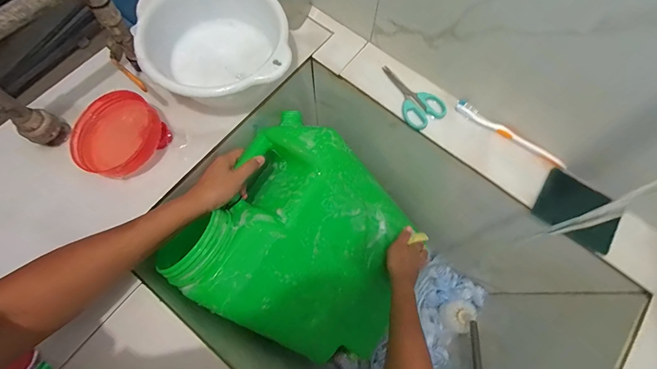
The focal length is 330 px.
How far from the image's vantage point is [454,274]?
80.9cm

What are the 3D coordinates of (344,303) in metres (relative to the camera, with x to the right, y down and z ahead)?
(0.026, 0.195, 0.534)

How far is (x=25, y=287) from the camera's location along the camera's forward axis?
31.0cm

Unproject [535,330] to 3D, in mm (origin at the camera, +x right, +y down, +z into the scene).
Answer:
(363, 255, 571)

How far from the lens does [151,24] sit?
0.473m

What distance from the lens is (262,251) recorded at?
44.3 centimetres

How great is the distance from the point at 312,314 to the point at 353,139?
0.346 meters

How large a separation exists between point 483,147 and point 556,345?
1.091 ft

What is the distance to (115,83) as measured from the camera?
52.1 centimetres

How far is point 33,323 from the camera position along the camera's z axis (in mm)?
314

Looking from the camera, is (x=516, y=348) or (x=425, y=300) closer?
(x=516, y=348)

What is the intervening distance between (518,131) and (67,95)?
69.5cm

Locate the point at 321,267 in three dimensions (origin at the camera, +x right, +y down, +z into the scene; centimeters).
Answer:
(-1.0, 12.7, 49.6)

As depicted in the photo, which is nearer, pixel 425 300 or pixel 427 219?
pixel 427 219

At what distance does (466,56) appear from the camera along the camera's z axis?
449 mm

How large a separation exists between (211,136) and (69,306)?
0.265 meters

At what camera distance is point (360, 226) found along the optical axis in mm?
536

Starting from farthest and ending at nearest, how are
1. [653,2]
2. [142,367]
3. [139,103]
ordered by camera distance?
[139,103] → [142,367] → [653,2]

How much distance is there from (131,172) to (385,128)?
43.3cm

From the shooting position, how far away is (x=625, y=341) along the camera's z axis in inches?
16.23

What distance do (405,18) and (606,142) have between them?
0.303 metres

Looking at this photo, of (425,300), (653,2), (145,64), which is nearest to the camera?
(653,2)

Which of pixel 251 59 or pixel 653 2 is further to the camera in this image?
pixel 251 59
